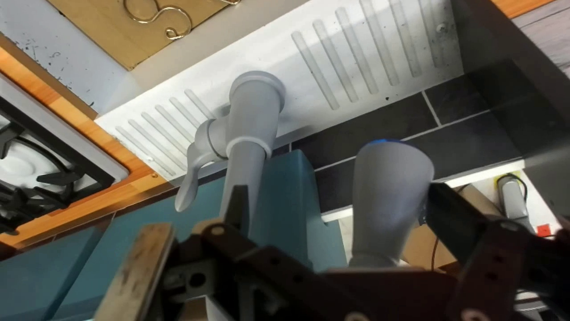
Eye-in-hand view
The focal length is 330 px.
What depth would a depth sensor at the camera report for pixel <474, 131>? 241 mm
Compared to pixel <331, 211>, how much farther from the lens is pixel <324, 149>? 50 mm
What's the camera's distance to pixel <79, 88>? 337 mm
Find the distance between pixel <258, 210> and the camera. 254 mm
Has pixel <502, 285> got more than 50 mm of space between it and the camera? Yes or no? yes
Estimate depth: pixel <203, 217>. 290 mm
How far would I have to move to get from pixel <203, 217> to pixel <324, 149> in a straight line? 128 mm
I'm wondering how far pixel <331, 211> is from pixel <502, 285>. 182 mm
